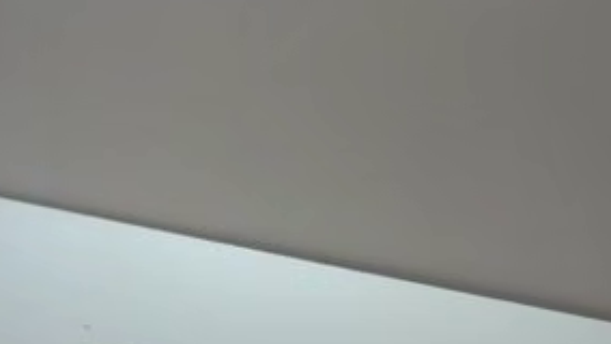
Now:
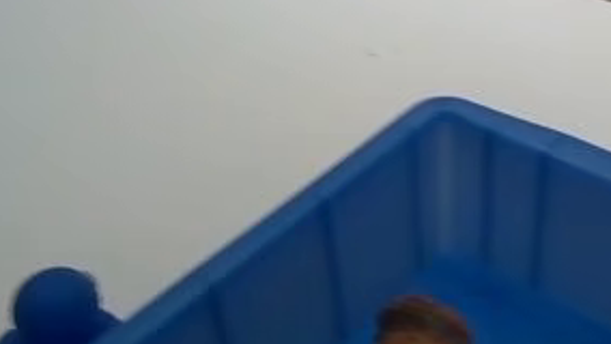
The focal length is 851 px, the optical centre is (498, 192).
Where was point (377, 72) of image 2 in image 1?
[86, 339]
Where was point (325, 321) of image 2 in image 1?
out of view
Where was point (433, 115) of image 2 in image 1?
out of view
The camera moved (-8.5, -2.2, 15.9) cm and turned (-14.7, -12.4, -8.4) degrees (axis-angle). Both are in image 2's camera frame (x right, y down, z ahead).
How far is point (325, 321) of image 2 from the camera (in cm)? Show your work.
Match in image 1: out of view, so can't triangulate
Depth ≈ 29.4 cm
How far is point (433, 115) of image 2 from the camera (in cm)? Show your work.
Match in image 1: out of view, so can't triangulate
Depth ≈ 30.8 cm
